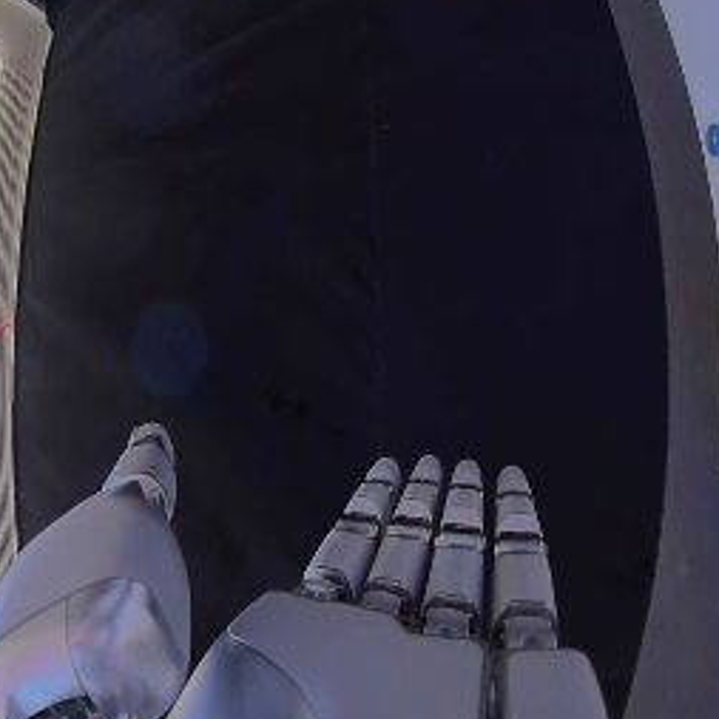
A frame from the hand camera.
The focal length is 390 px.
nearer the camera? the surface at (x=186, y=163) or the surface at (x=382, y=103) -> the surface at (x=382, y=103)
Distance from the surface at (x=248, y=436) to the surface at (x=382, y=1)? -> approx. 70.1 cm
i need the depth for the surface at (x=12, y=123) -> approx. 88.3 cm
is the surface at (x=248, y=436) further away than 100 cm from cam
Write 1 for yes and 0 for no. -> 0
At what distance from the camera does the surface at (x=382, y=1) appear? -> approx. 62.1 cm
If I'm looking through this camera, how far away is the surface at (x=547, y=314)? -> approx. 55.8 cm
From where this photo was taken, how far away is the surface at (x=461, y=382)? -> approx. 59.1 cm
